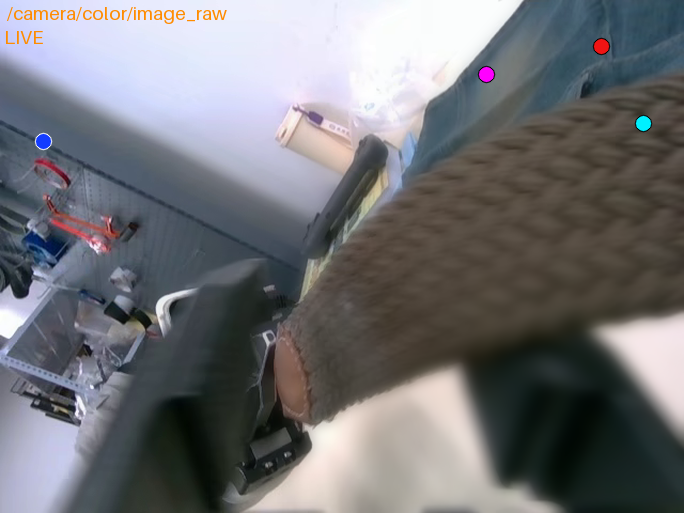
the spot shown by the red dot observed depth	30.6 cm
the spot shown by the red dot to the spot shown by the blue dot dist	110.4 cm
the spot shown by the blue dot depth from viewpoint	95.6 cm
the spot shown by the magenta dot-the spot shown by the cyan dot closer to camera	the spot shown by the cyan dot
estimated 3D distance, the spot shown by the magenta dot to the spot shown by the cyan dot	51.9 cm
